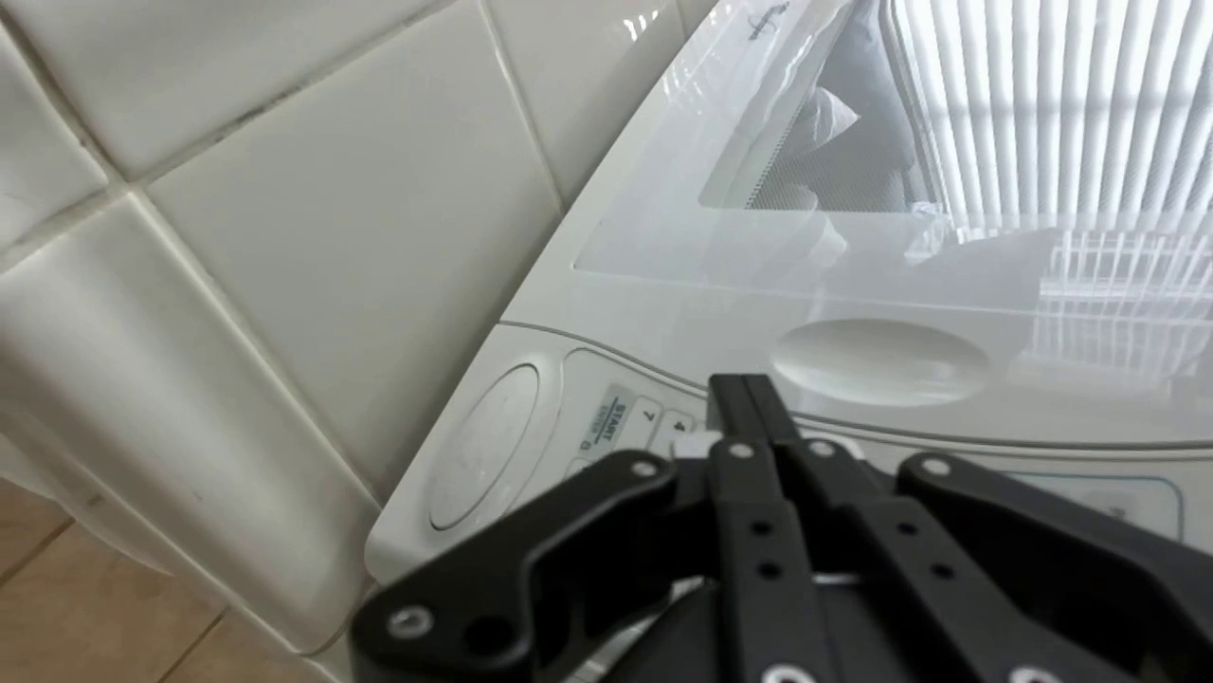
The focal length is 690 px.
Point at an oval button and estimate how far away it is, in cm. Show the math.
Position in the image: (481, 444)
Endpoints: (431, 521), (534, 367)
Size in pixels = √((534 - 431)² + (521 - 367)²) = 185 px
True size ≈ 6.3 cm
Depth = focal length · true size / size in pixels = 690 · 6.3 / 185 = 23.5 cm
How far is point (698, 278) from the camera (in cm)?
25.0
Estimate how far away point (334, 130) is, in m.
0.221
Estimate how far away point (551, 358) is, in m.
0.250
